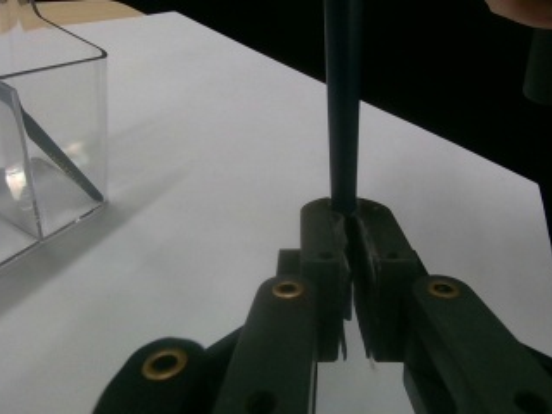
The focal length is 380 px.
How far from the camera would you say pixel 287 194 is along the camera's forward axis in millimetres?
268

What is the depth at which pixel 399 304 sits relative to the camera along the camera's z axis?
0.075 meters

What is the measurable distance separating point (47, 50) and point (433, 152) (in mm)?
346

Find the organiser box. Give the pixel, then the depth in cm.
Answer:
(16, 156), 15.0 cm

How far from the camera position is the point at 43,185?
0.169 meters

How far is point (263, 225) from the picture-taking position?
0.238 metres

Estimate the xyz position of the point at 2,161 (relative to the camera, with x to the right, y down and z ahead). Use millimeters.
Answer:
(-101, -17, 146)

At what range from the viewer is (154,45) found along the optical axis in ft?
1.300

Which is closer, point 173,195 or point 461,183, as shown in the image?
point 173,195

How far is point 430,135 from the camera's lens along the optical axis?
42.2cm

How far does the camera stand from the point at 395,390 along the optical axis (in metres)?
0.175

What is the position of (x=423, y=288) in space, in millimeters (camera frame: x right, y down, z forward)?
(28, 15, 68)

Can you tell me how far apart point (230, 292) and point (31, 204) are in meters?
0.096

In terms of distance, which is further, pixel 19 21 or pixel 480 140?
pixel 480 140

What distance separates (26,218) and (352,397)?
0.165 m

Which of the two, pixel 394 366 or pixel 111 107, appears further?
pixel 111 107

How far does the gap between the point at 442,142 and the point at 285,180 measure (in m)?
0.237

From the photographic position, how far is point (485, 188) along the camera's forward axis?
0.359m
